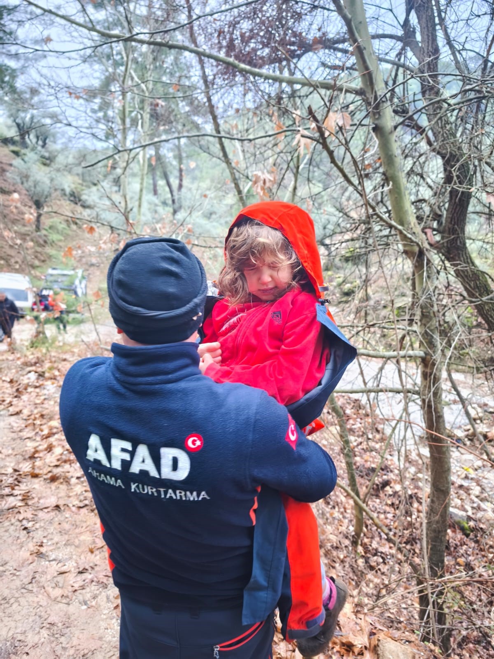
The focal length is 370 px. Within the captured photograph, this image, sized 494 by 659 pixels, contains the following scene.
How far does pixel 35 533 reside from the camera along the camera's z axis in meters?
3.66

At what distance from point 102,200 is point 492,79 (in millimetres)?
20631

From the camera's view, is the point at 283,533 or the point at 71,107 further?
the point at 71,107

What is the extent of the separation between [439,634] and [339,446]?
183cm

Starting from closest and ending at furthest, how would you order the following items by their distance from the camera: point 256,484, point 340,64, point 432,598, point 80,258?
point 256,484
point 432,598
point 340,64
point 80,258

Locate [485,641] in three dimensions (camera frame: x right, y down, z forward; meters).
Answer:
(2.25, 2.94, 3.47)

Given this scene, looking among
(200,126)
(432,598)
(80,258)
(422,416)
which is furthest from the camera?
(80,258)

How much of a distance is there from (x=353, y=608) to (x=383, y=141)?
3.68 m

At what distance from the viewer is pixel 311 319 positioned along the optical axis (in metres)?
1.41

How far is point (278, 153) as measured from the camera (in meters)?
3.92

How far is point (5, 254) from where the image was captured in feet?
61.7

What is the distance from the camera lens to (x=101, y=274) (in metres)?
20.6

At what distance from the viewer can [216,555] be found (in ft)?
3.57

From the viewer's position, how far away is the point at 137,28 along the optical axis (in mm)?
5449

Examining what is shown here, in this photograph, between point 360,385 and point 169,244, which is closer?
point 169,244

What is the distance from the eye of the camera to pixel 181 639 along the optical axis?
1.17 metres

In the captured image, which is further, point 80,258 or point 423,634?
point 80,258

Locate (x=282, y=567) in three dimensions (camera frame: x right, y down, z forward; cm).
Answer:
(11, 76, 118)

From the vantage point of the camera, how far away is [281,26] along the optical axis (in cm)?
334

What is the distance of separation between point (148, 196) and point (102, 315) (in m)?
9.79

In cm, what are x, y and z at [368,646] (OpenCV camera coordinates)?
(77, 201, 235)

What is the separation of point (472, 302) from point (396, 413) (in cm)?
315

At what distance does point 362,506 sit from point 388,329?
71.8 inches
